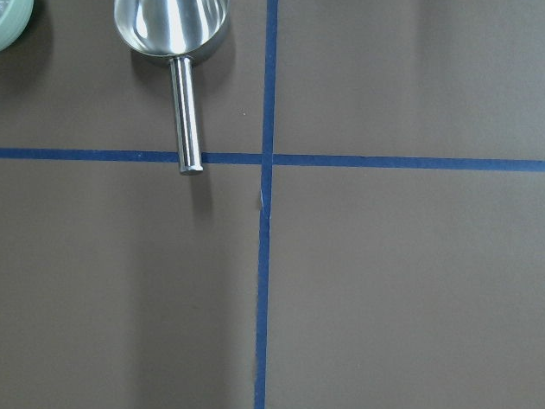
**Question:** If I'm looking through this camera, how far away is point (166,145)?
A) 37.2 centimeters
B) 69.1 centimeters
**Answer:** A

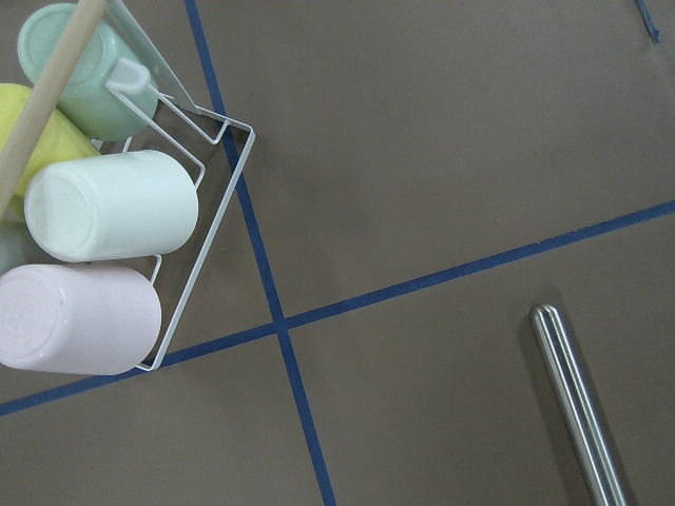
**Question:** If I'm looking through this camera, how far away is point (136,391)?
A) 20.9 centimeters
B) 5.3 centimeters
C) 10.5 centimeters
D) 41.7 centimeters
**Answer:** D

